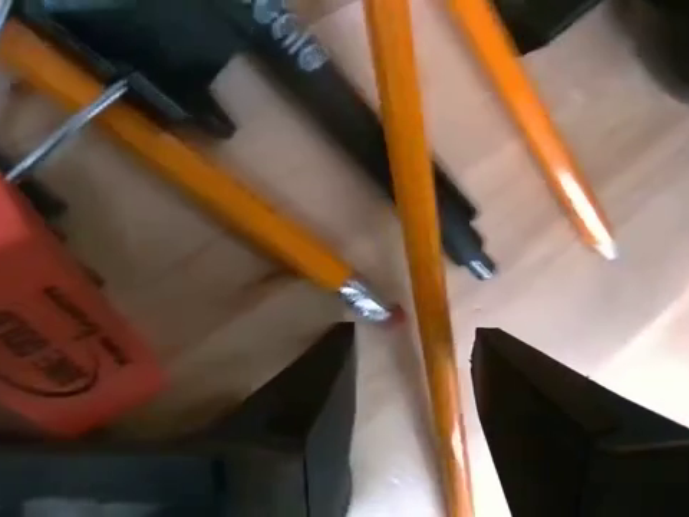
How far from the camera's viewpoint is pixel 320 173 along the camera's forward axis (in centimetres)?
9.3

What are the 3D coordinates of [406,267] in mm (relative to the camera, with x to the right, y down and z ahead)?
(15, 2, 108)

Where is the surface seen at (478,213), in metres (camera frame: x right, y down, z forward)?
(0.033, -0.011, 0.112)

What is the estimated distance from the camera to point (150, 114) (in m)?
0.075

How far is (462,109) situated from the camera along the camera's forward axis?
0.337 feet

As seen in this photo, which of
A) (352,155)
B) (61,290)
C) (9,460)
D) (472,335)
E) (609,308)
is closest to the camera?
(9,460)

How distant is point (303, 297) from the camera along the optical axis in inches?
3.89

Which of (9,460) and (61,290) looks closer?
(9,460)

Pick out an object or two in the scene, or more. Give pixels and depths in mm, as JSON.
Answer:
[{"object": "orange eraser", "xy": [29, 338], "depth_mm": 69}, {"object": "dark pen", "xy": [381, 158], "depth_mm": 93}]

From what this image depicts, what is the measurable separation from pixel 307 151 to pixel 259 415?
0.164 ft

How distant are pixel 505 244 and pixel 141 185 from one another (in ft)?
0.280

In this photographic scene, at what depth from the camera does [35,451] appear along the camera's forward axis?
3.6 cm

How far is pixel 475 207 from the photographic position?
4.13 inches

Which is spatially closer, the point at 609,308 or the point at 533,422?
the point at 533,422

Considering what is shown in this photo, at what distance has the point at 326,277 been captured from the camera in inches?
3.79

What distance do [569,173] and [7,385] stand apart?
0.123 m

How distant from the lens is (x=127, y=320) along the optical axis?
8.5cm

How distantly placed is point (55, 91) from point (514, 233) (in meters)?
0.101
